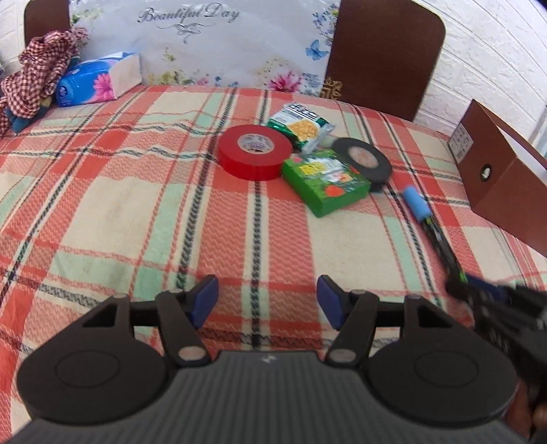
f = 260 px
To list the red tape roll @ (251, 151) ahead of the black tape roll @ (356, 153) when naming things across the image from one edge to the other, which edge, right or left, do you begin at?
Left
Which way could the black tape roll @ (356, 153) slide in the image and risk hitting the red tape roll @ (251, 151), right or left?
Left
